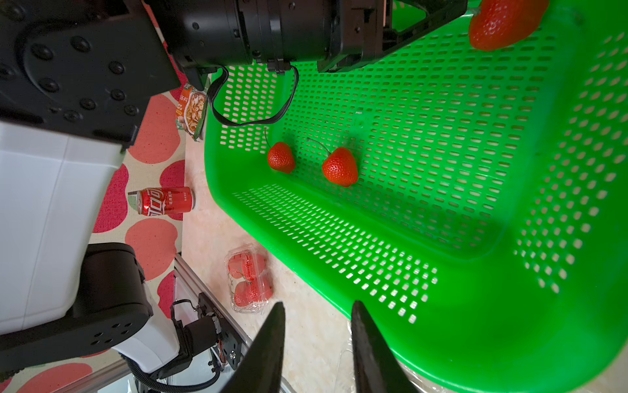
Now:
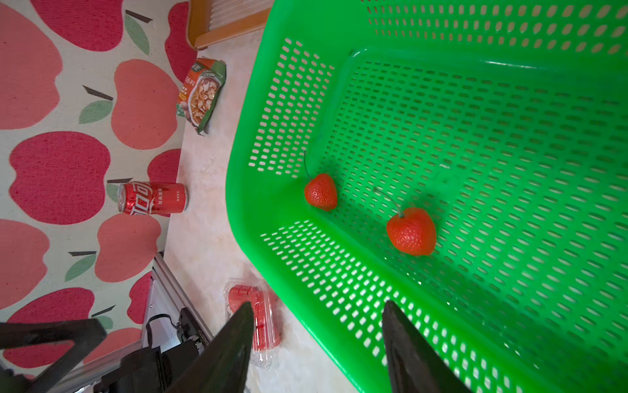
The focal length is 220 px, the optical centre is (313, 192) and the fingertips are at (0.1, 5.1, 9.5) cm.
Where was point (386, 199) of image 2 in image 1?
[326, 151]
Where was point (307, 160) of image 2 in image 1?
[271, 137]
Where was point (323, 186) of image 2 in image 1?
[279, 151]
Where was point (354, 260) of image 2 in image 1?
[311, 205]
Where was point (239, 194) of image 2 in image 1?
[215, 167]
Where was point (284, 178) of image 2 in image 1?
[253, 153]
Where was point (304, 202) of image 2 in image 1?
[270, 170]
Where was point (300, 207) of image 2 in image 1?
[269, 174]
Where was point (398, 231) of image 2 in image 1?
[329, 168]
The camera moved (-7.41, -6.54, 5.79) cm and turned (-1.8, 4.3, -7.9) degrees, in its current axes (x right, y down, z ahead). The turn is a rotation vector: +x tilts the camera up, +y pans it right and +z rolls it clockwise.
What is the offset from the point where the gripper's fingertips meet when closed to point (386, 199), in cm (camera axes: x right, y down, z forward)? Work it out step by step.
Same point in image 1: (326, 151)
Lens distortion: small
Without the rotation = (326, 151) rotated by (1.8, -4.3, 7.9) degrees = (316, 145)
Shift in x = 316 − 386 = -70 px
Pixels from centre = 316 − 313 = 3 px
Depth = (focal length × move right − pixels from centre × move ahead) ÷ shift = (220 × (-7.41) − 3 × 5.79) ÷ (-70) = (-1630.2 − 17.37) ÷ (-70) = -1647.57 ÷ (-70) = 23.5 cm
Right of the camera = (x − centre x) × depth ÷ focal length = (386 − 313) × 23.5 ÷ 220 = 7.8 cm
Down from the camera = (y − centre y) × depth ÷ focal length = (199 − 192) × 23.5 ÷ 220 = 0.7 cm
Offset = (right, down, depth) − fingertips = (7.8, 0.7, 23.5) − (0.1, 5.1, 9.5) = (7.7, -4.4, 14.0) cm
Between the fingers? no
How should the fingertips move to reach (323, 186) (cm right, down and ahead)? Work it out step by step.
Same point in image 1: (279, 151)
Lens distortion: small
Without the rotation = (279, 151) rotated by (1.8, -4.3, 7.9) degrees = (268, 138)
Shift in x = 268 − 323 = -55 px
Pixels from centre = 268 − 313 = -45 px
Depth = (focal length × move right − pixels from centre × move ahead) ÷ shift = (220 × (-7.41) − (-45) × 5.79) ÷ (-55) = (-1630.2 − (-260.55)) ÷ (-55) = -1369.65 ÷ (-55) = 24.9 cm
Right of the camera = (x − centre x) × depth ÷ focal length = (323 − 313) × 24.9 ÷ 220 = 1.1 cm
Down from the camera = (y − centre y) × depth ÷ focal length = (186 − 192) × 24.9 ÷ 220 = -0.7 cm
Offset = (right, down, depth) − fingertips = (1.1, -0.7, 24.9) − (0.1, 5.1, 9.5) = (1.0, -5.8, 15.4) cm
Between the fingers? no
